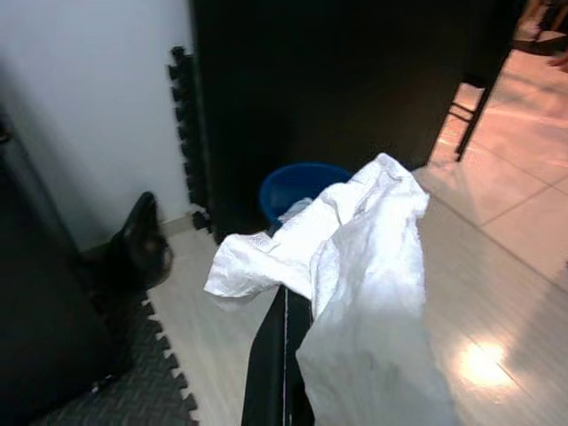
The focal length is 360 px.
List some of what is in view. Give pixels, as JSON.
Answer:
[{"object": "crumpled white paper wad", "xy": [355, 266]}]

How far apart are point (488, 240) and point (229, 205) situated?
91.1 cm

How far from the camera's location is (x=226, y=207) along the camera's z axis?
103.8cm

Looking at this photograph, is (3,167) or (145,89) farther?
(145,89)

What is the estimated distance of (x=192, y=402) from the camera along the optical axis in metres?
0.822

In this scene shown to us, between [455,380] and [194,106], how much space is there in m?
0.924

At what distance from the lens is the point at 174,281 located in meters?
1.048

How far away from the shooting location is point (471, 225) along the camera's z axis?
1.315 metres

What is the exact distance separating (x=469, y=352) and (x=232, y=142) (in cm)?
82.5

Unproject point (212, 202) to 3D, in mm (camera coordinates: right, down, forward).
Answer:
(-210, -30, 1016)

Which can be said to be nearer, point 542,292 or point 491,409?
point 491,409

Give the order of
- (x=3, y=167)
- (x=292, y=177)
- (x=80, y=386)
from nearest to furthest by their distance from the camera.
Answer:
(x=3, y=167)
(x=80, y=386)
(x=292, y=177)

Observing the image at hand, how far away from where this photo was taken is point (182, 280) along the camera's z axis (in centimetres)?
105.5

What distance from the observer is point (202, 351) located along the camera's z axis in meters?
0.910

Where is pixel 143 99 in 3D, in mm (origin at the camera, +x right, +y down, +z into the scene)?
(-344, -272, 859)

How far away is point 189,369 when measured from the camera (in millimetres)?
877

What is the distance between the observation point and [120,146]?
0.899 meters

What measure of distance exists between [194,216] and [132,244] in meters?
0.293
